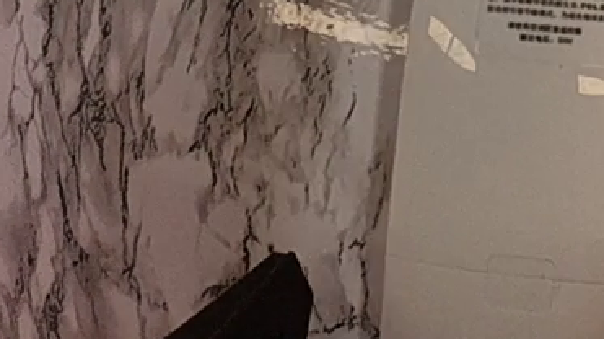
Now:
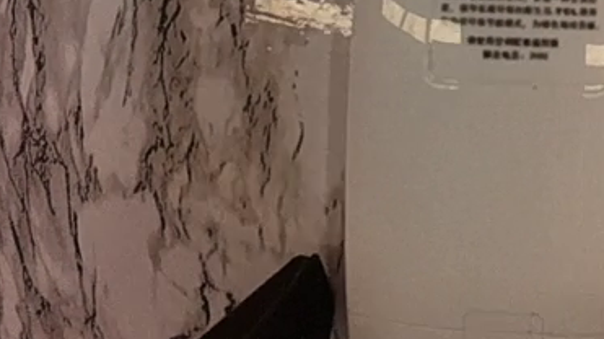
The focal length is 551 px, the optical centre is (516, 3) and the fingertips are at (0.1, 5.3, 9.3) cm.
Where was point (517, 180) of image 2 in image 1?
[541, 141]
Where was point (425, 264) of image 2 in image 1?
[459, 211]
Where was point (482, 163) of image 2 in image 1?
[513, 126]
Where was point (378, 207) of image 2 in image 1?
[423, 160]
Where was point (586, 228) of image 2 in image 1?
[596, 186]
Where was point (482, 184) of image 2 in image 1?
[512, 144]
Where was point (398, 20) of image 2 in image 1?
[449, 8]
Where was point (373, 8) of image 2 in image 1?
out of view
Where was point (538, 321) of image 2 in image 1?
[550, 268]
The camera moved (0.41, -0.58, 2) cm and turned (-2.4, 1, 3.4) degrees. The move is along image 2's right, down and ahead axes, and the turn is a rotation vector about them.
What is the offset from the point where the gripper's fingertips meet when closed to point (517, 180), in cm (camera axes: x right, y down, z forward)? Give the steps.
Same point in image 1: (541, 141)
Lens distortion: small
Without the rotation = (541, 141) rotated by (2.4, -1, -3.4) degrees = (539, 115)
Parallax in y = 115 - 180 = -65 px
Pixels from centre = 115 - 3 = 112 px
Depth = (focal length · move down - pixels from centre · move ahead) / parallax = (551 · (-0.58) - 112 · 2) / (-65) = (-319.58 - 224) / (-65) = -543.58 / (-65) = 8.4 cm
Right of the camera = (x - centre x) · depth / focal length = (517 - 516) · 8.4 / 551 = 0.0 cm
Down from the camera = (y - centre y) · depth / focal length = (180 - 3) · 8.4 / 551 = 2.7 cm
Offset = (right, down, depth) - fingertips = (0.0, 2.7, 8.4) - (0.1, 5.3, 9.3) = (-0.1, -2.6, -0.9) cm
Between the fingers? no
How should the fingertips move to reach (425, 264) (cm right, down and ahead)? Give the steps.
Same point in image 1: (459, 211)
Lens distortion: too large to triangulate
Estimated depth ≈ 8.2 cm
Right of the camera ≈ -1.5 cm
Down from the camera ≈ 4.2 cm
Offset = (right, down, depth) - fingertips = (-1.5, 4.2, 8.2) - (0.1, 5.3, 9.3) = (-1.6, -1.1, -1.1) cm
Between the fingers? maybe
